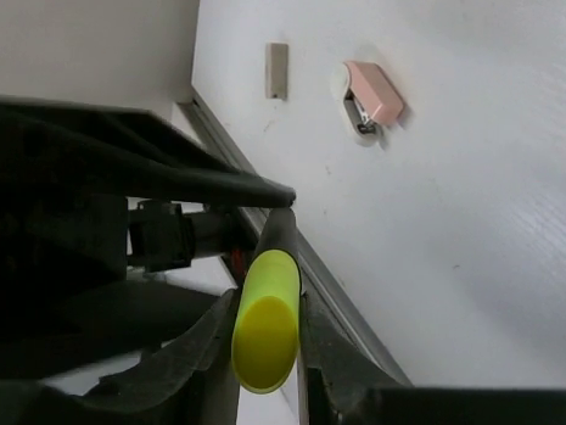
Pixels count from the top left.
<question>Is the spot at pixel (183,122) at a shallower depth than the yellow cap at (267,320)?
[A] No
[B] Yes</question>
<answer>[A] No</answer>
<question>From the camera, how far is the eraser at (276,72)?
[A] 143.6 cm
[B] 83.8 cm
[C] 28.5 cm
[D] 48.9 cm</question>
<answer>[D] 48.9 cm</answer>
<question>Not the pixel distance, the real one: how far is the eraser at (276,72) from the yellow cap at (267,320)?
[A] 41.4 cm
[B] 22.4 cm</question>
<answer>[A] 41.4 cm</answer>
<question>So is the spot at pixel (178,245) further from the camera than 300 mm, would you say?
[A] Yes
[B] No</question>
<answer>[A] Yes</answer>
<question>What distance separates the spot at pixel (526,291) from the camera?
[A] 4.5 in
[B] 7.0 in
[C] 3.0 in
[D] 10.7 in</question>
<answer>[D] 10.7 in</answer>
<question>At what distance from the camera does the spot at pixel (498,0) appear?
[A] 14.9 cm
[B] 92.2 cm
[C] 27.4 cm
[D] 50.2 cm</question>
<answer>[C] 27.4 cm</answer>
